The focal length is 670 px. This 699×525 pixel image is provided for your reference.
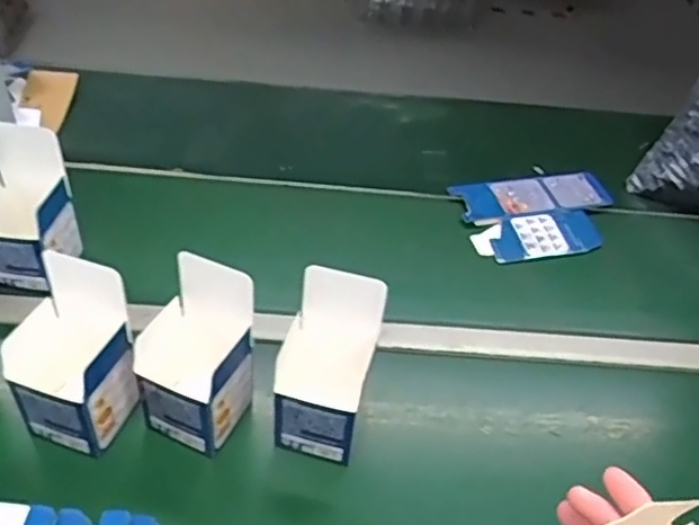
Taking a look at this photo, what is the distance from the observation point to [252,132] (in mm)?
1054

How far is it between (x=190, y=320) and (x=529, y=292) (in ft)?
1.492

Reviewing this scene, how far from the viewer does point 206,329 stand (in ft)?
2.192

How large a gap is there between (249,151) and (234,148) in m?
0.023

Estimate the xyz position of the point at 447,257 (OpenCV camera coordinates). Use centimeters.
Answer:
(13.0, -0.7, 89.4)

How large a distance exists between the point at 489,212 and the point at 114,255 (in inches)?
20.16

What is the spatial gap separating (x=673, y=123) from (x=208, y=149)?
71.8 centimetres

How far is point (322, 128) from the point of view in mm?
1070

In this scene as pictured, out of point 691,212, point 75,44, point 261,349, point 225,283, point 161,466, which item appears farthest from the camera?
point 75,44

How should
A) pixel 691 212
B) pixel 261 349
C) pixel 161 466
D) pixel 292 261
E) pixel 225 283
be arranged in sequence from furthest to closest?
pixel 691 212, pixel 292 261, pixel 261 349, pixel 161 466, pixel 225 283

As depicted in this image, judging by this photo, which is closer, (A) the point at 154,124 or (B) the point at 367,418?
(B) the point at 367,418

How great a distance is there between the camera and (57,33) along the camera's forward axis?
8.607 ft

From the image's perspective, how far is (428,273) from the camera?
879mm

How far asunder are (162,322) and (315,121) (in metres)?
0.507

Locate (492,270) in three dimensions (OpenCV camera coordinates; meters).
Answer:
(0.190, 0.011, 0.893)

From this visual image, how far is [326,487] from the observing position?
719 mm

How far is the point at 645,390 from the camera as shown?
0.806 metres

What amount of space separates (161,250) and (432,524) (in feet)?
1.579

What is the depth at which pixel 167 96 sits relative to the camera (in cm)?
105.3

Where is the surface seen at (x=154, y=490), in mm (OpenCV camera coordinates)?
(-195, 228, 672)

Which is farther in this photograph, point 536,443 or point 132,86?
point 132,86

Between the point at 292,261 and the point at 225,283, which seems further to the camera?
the point at 292,261

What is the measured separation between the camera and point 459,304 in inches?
33.97
